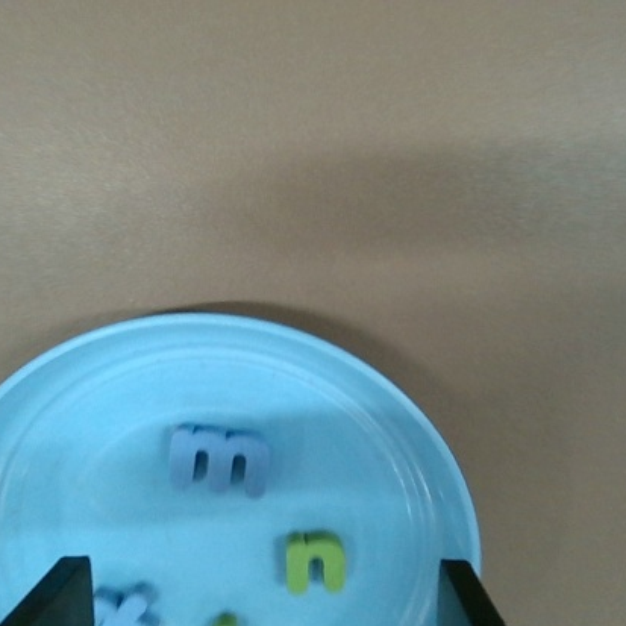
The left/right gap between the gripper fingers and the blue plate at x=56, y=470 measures 8 centimeters left.
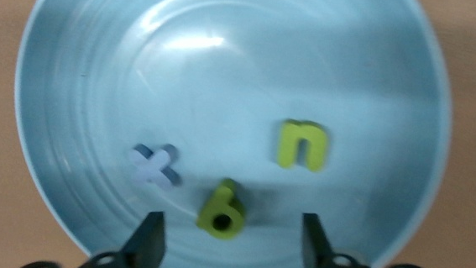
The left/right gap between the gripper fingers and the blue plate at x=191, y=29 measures 2 centimeters left.
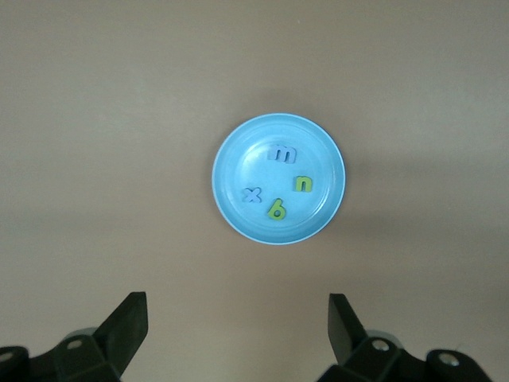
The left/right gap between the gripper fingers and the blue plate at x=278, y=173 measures 4 centimeters right.
